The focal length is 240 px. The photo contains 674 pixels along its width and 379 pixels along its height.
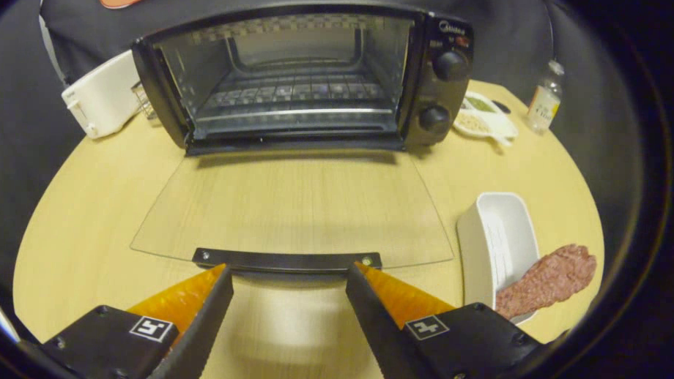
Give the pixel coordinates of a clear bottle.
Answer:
(546, 100)

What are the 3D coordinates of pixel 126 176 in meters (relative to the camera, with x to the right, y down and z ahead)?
(-0.320, -0.018, 0.255)

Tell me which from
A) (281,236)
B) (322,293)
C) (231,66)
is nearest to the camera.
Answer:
(322,293)

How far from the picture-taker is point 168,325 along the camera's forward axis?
58mm

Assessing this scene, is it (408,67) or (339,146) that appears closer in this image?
(408,67)

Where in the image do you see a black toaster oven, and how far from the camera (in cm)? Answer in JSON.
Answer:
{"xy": [439, 86], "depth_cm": 21.1}

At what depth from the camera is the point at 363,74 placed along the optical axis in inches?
13.81

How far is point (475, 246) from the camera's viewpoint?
188 millimetres

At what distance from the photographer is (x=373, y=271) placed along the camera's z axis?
0.14m

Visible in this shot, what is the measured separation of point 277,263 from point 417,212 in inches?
6.17

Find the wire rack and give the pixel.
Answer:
(292, 94)

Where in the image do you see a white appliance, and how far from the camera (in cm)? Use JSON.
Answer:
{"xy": [102, 96], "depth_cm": 24.3}

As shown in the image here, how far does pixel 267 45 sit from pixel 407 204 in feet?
1.23

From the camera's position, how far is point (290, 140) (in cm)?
27.1

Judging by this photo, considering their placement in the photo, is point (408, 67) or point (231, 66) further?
point (231, 66)

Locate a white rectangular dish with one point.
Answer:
(494,240)

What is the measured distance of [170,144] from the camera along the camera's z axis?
1.000 feet

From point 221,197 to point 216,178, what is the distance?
1.43 inches

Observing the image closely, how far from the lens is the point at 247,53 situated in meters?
0.34

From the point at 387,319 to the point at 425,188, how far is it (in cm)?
21.0

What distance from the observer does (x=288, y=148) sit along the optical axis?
0.885 feet

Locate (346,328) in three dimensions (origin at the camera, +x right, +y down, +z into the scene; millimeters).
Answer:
(14, 130, 162)
